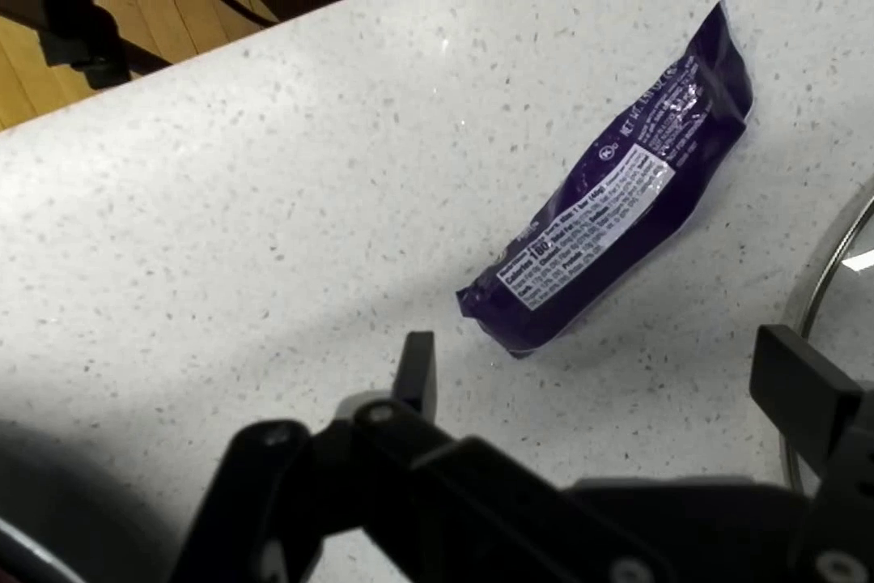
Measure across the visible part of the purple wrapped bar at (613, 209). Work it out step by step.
Real size ≈ 14.0 cm
Edges: (495, 341), (744, 63)
Apparent size = √((744 − 495)² + (341 − 63)²) = 373 px
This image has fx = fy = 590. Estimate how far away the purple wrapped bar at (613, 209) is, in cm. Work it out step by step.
Distance from the camera = focal length × real size ÷ apparent size = 590 × 14.0 ÷ 373 = 22.1 cm
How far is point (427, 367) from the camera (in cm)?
13.7
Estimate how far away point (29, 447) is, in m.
0.235
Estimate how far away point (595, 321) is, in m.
0.246
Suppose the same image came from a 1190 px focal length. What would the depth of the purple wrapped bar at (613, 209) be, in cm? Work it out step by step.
Distance from the camera = focal length × real size ÷ apparent size = 1190 × 14.0 ÷ 373 = 44.7 cm
